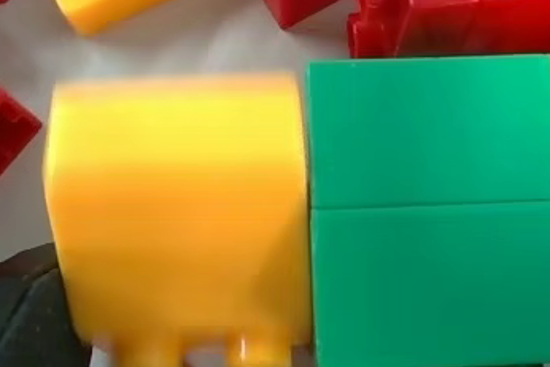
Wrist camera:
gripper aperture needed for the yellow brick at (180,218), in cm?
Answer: 3.1 centimeters
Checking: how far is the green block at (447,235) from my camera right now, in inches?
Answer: 3.1 inches
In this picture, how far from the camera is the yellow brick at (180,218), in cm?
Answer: 7.8 centimeters
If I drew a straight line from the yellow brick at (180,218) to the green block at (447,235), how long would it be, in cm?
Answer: 3.3 centimeters
